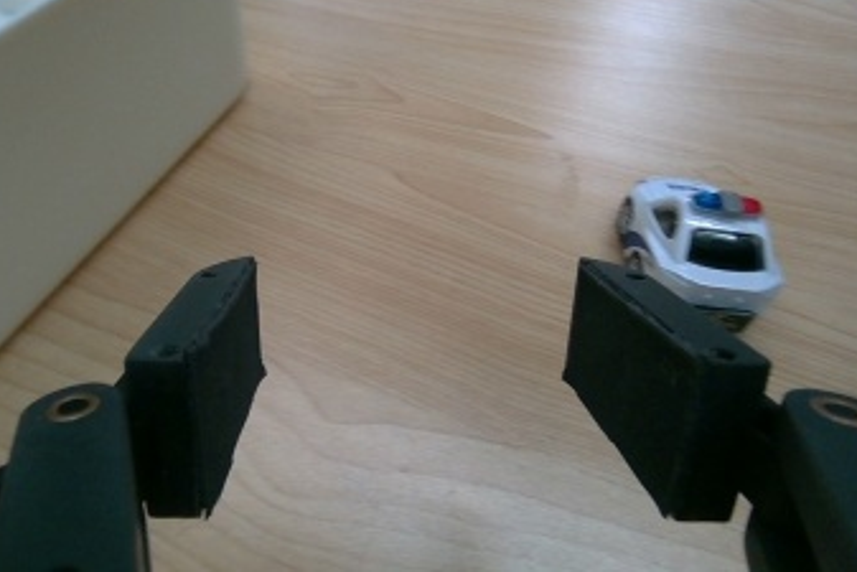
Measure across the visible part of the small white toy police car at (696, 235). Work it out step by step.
Actual span ~ 5.5 cm
Edges: (630, 195), (780, 287)
Span in the image = sqrt((780 - 630)**2 + (287 - 195)**2) = 176 px
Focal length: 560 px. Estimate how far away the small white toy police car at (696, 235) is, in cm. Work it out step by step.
Distance from the camera = focal length * actual span / span in the image = 560 * 5.5 / 176 = 17.5 cm
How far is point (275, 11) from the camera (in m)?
0.32
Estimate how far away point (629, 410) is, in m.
0.08
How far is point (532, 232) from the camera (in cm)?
21.6
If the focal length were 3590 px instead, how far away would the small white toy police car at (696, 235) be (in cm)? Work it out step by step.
Distance from the camera = focal length * actual span / span in the image = 3590 * 5.5 / 176 = 112.2 cm
